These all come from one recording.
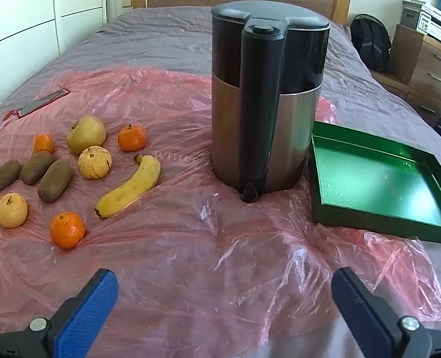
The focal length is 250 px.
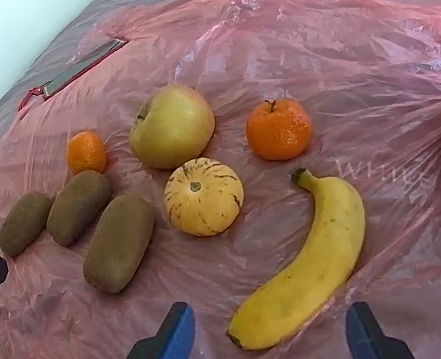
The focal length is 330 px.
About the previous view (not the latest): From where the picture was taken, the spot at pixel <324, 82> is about 67.9 centimeters away.
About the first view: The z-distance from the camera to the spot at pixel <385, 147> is 42.4 centimeters.
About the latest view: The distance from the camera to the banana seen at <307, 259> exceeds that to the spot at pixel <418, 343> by 4.4 centimeters.
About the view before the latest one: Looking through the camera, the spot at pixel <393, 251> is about 22.3 centimeters away.
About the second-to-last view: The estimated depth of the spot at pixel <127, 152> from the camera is 38.8 centimeters.
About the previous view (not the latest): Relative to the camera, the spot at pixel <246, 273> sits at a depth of 23.4 centimeters.
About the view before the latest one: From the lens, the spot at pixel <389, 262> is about 21.9 centimeters away.
